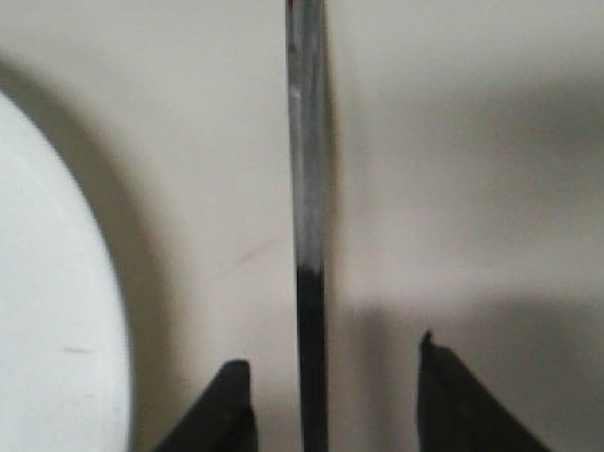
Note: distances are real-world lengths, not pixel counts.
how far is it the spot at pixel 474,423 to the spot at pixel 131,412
3.7 in.
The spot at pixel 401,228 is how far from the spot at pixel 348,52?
1.7 in.
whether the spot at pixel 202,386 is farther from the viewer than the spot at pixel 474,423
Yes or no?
Yes.
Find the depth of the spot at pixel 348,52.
6.6 in.
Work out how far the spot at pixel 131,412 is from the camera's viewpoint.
6.3 in.
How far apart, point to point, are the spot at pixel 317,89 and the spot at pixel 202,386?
2.9 in.
